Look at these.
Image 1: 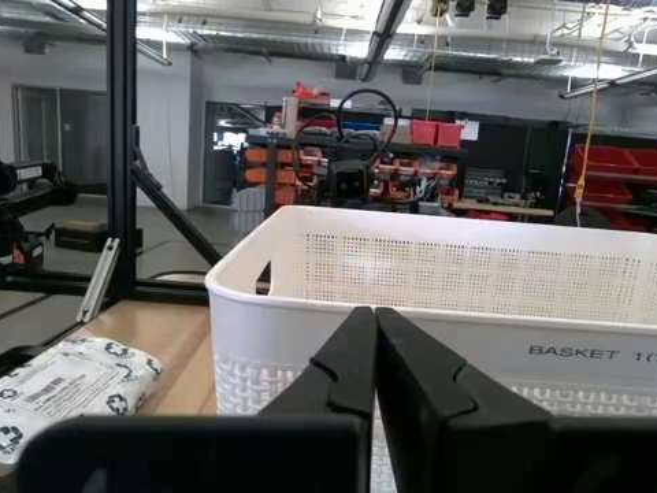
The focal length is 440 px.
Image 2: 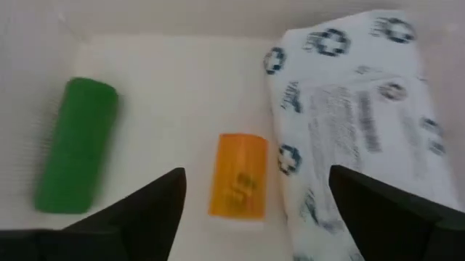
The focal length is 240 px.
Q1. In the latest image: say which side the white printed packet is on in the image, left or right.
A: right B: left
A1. A

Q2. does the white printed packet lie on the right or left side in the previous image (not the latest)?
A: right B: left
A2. B

